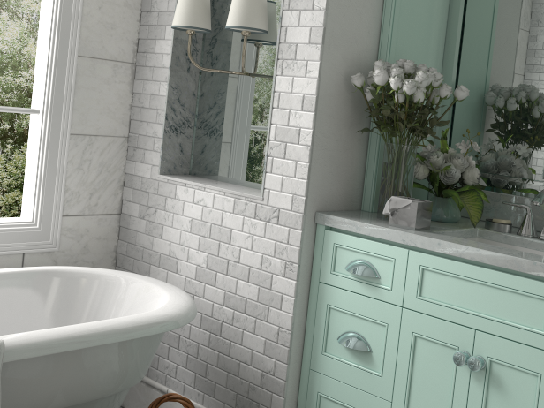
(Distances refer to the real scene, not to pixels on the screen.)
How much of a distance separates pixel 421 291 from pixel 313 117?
787 millimetres

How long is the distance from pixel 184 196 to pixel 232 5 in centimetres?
92

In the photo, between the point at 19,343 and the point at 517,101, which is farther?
the point at 517,101

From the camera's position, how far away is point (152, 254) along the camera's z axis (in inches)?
148

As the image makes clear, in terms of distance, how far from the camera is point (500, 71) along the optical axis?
3.34 meters

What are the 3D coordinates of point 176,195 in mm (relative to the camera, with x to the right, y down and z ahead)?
(-442, -41, 3641)

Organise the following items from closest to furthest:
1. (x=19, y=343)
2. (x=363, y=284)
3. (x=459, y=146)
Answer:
(x=19, y=343), (x=363, y=284), (x=459, y=146)

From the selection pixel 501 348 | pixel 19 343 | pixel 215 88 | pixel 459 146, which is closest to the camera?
pixel 19 343

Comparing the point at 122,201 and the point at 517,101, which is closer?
the point at 517,101

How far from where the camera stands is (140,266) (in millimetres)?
3833

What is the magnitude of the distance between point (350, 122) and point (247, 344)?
102 cm

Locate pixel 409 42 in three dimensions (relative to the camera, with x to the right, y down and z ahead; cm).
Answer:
(59, -70, 332)

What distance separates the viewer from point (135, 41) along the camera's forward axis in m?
3.83

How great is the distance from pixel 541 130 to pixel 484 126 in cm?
27

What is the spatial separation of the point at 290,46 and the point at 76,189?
4.27ft

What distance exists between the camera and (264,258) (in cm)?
325

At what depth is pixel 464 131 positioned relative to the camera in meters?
3.47

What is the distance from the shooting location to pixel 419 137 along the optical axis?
307 cm

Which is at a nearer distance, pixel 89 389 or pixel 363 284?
pixel 89 389

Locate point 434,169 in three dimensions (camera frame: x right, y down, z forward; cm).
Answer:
(65, -14, 311)

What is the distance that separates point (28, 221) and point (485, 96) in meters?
2.12

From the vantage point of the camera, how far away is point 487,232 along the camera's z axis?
3146 mm

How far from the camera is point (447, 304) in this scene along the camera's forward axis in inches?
108
